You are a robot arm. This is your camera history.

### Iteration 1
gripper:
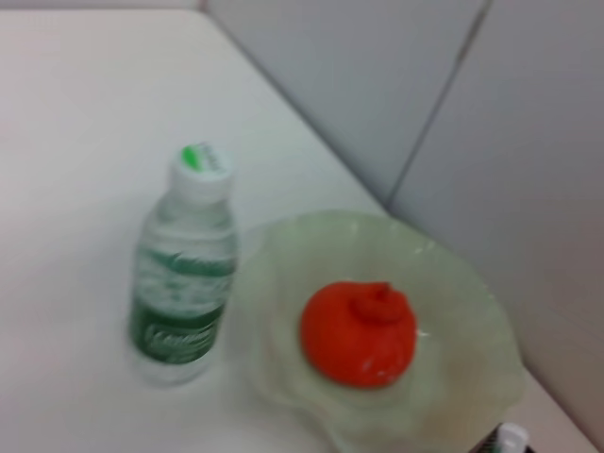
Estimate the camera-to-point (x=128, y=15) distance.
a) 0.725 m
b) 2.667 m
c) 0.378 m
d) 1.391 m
a
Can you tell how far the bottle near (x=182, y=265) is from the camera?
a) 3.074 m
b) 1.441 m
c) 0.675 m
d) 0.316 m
d
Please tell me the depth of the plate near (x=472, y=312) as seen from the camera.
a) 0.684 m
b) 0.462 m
b

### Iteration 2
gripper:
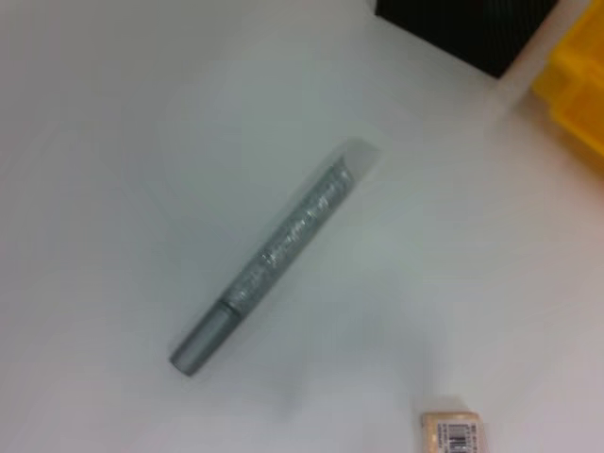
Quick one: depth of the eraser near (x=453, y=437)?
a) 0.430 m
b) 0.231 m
b
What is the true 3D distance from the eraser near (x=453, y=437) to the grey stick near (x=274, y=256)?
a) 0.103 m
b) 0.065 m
a
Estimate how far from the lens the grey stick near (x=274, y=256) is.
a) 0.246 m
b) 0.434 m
a
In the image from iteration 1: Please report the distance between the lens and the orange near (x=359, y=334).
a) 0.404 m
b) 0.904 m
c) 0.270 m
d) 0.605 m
a
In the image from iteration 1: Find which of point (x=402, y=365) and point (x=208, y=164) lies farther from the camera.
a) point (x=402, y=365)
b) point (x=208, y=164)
a
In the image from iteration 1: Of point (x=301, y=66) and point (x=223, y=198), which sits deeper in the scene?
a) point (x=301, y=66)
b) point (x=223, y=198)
a
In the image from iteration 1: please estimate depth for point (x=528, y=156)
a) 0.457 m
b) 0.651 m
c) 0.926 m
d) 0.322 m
a
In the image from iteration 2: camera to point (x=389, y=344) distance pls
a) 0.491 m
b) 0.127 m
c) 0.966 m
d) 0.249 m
d
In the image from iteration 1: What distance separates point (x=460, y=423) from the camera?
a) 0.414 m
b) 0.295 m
a
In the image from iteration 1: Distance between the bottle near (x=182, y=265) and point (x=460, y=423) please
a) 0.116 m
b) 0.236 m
b
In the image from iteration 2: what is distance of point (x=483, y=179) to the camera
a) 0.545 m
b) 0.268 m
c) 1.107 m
b
